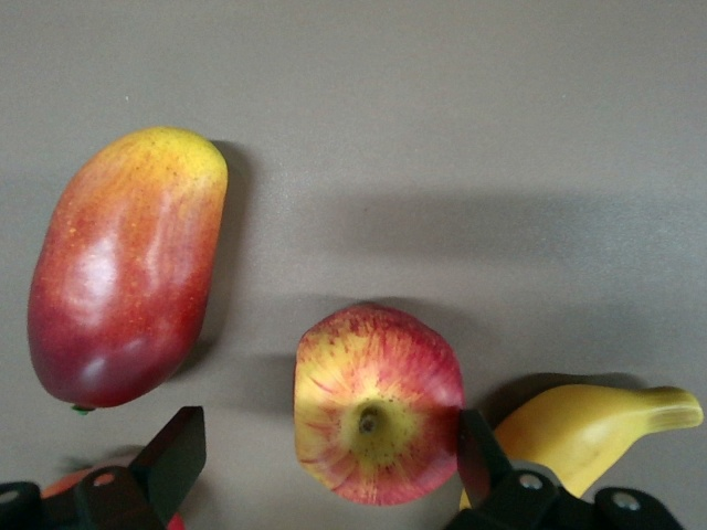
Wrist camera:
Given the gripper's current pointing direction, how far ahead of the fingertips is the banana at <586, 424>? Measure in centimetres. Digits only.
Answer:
1.1
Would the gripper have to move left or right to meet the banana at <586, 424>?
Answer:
right
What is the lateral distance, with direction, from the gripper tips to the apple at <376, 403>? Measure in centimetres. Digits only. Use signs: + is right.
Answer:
1.7
